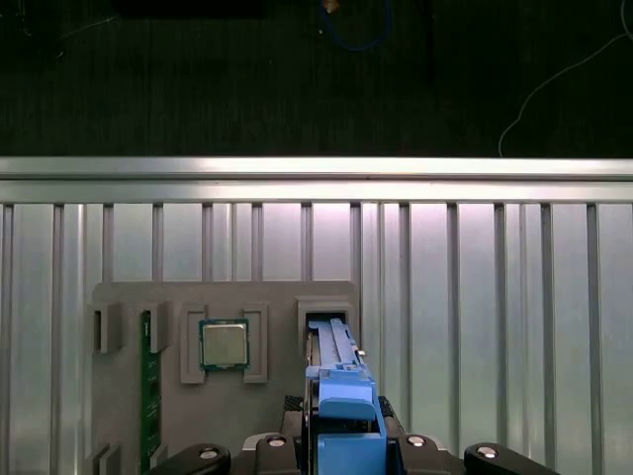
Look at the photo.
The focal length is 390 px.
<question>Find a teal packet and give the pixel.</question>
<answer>I can't tell, because I don't see any teal packet.</answer>
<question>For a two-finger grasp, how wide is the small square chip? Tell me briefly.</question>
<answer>Somewhere near 1.4 inches.</answer>
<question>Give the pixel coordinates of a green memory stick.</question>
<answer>(151,387)</answer>
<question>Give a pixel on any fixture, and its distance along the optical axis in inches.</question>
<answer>(272,298), 11.9 inches</answer>
